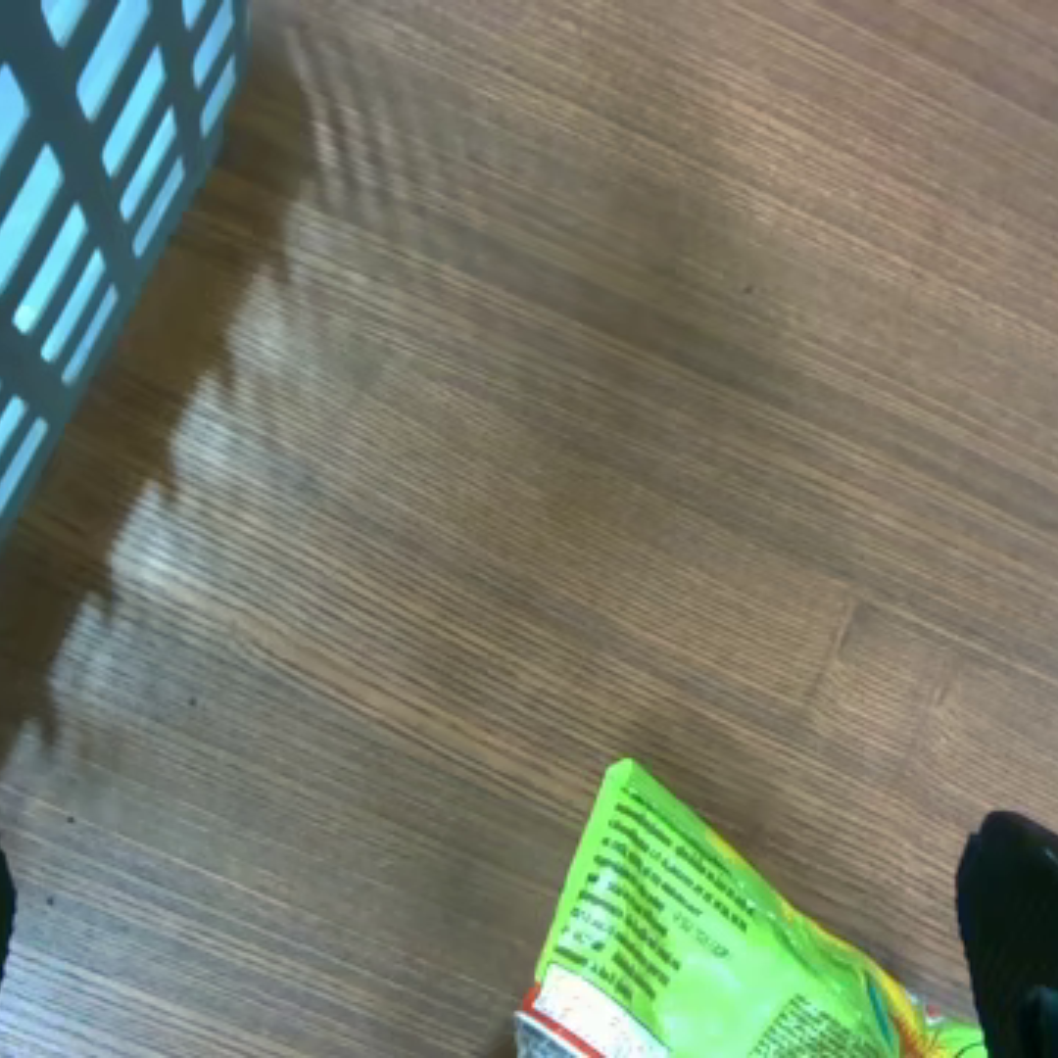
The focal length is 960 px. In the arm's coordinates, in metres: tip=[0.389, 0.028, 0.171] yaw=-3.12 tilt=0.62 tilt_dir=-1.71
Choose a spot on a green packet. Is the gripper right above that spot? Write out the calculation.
Green packet: at (686, 968)
Going straight down, the gripper lands at: (411, 748)
Error right in the image ≈ 0.072 m
Error up in the image ≈ -0.055 m
Image right, in the arm's axes = (cos(yaw), sin(yaw)) = (cos(-3.12), sin(-3.12)) = (-1.000, -0.022)
Image up, in the arm's axes = (-sin(yaw), cos(yaw)) = (0.022, -1.000)
Move = error right × image right + error up × image up = 0.072 × (-1.000, -0.022) + (-0.055) × (0.022, -1.000) = (-0.073, 0.053) m
Goal = tip + move = (0.389, 0.028) + (-0.073, 0.053) = (0.316, 0.081) m
Distance to move = √((-0.073)² + 0.053²) = 0.090 m
Lined up (within 0.02 m)? 0.090 ≥ 0.02, so no
